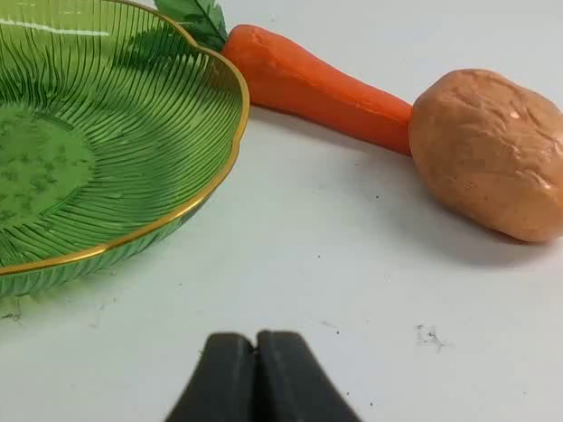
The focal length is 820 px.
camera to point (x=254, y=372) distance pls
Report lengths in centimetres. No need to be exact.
10 centimetres
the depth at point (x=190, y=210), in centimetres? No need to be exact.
32 centimetres
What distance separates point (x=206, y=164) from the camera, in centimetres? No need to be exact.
37 centimetres
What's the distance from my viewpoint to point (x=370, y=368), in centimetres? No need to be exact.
32 centimetres
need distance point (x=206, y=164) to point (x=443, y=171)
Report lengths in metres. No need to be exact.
0.11 metres
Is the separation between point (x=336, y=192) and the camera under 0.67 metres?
yes
